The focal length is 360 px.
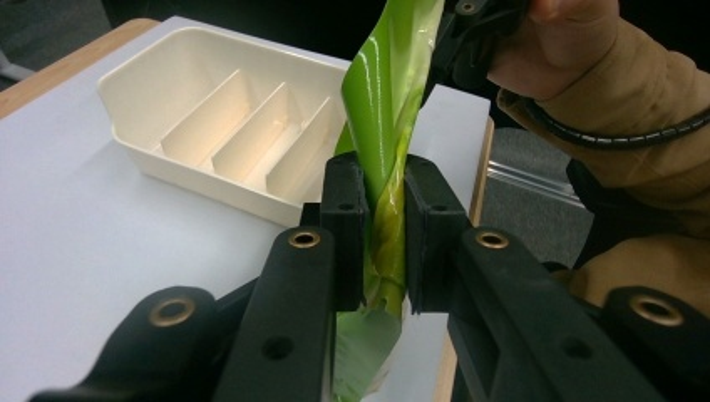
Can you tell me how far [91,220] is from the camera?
32.0 cm

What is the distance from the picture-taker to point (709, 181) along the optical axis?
0.28 meters

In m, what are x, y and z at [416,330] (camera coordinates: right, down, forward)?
(0.049, 0.102, 0.282)

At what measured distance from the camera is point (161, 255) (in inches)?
11.98

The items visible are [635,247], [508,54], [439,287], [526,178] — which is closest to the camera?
[439,287]

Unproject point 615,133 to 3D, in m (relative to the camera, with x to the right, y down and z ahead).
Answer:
(0.195, -0.050, 0.267)

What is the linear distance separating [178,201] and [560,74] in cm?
33.0

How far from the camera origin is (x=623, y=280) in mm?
324

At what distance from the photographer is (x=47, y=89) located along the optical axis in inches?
17.98

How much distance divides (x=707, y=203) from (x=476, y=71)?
0.23 m

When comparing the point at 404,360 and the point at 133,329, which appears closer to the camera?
the point at 133,329

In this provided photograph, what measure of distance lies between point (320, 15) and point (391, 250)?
2.628ft

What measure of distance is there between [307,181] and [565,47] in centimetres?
23.8

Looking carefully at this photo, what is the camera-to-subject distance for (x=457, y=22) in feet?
0.52

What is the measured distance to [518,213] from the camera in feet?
4.00

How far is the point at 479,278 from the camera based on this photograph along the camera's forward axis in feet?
0.21

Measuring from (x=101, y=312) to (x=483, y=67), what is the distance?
0.33 meters

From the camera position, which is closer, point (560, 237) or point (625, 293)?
point (625, 293)

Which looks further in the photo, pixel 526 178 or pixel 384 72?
pixel 526 178

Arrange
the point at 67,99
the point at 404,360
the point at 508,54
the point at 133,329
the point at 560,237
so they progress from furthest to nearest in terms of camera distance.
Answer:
1. the point at 560,237
2. the point at 67,99
3. the point at 404,360
4. the point at 508,54
5. the point at 133,329

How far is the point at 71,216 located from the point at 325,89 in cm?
26.0

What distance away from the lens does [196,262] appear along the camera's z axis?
11.95 inches

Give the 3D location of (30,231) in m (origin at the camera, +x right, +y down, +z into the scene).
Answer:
(-0.276, 0.027, 0.308)
